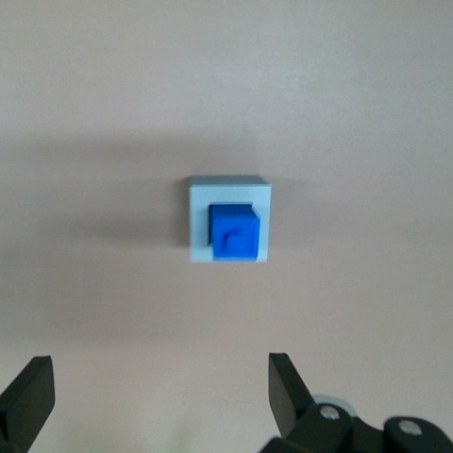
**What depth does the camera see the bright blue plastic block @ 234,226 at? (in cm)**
38.8 cm

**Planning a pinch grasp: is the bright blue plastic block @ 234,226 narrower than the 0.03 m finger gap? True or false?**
false

